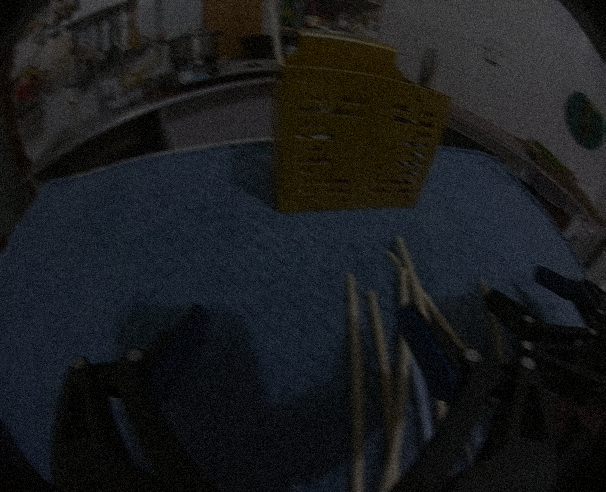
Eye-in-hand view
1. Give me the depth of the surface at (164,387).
62 millimeters
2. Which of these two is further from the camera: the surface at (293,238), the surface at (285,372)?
The surface at (293,238)
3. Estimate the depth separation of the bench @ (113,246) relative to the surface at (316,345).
36 millimeters
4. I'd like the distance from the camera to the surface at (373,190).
214 millimeters
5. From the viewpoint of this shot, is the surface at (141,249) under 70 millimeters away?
No
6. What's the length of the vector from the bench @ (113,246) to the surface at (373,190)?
257 millimeters
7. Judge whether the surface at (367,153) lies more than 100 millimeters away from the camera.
Yes
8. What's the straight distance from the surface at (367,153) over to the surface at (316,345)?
153 millimeters
